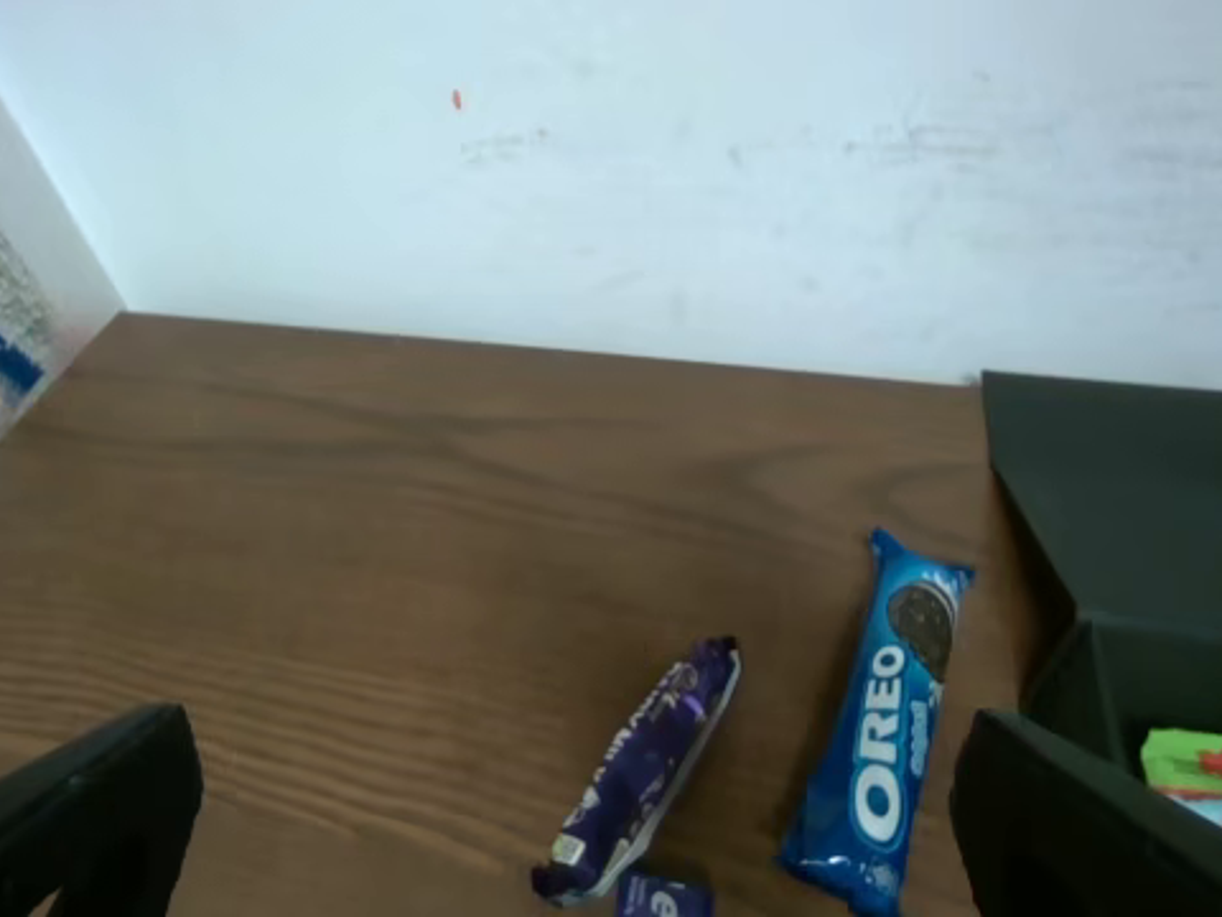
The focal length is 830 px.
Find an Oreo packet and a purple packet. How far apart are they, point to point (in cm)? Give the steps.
Oreo packet: at (843, 854), depth ≈ 32.9 cm
Purple packet: at (604, 836), depth ≈ 35.1 cm
Difference in the image plane ≈ 9.5 cm
Depth difference = 35.1 − 32.9 = 2.2 cm
Total distance = √(difference in the image plane² + depth difference²) = √(9.5² + 2.2²) = 9.8 cm
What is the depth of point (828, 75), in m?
0.46
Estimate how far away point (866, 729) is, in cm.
35.8
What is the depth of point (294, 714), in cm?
43.2
